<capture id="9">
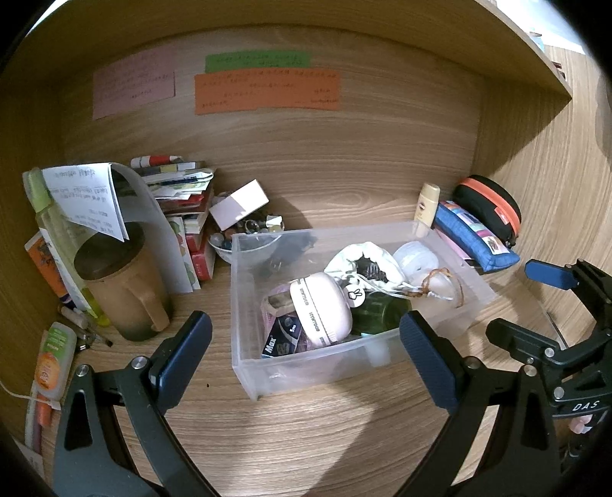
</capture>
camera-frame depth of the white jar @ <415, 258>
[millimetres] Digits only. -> 264
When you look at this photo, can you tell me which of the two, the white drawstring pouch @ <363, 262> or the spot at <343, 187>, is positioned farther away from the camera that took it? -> spot at <343, 187>
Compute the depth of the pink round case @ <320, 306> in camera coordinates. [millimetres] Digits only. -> 168
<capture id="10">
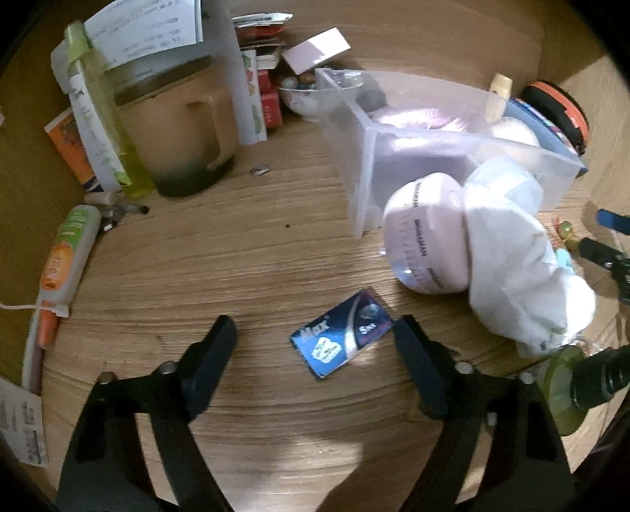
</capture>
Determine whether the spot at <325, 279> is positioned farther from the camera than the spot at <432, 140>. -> Yes
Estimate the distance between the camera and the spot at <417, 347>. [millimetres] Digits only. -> 84
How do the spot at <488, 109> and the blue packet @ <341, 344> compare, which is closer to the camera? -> blue packet @ <341, 344>
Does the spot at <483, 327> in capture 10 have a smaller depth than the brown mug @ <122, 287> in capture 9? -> Yes
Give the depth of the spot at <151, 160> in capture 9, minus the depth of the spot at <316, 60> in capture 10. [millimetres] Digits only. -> 61
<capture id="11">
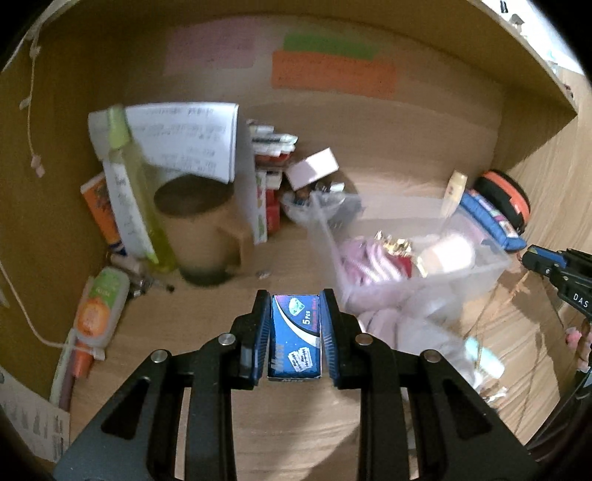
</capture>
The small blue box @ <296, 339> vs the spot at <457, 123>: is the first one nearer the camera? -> Yes
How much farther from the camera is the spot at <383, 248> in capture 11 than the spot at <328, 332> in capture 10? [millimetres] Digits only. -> 175
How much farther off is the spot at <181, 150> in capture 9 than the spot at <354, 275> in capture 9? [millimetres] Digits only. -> 70
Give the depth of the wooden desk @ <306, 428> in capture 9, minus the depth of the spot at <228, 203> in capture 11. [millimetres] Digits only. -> -55
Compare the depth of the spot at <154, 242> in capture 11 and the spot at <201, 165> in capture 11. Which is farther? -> spot at <154, 242> in capture 11
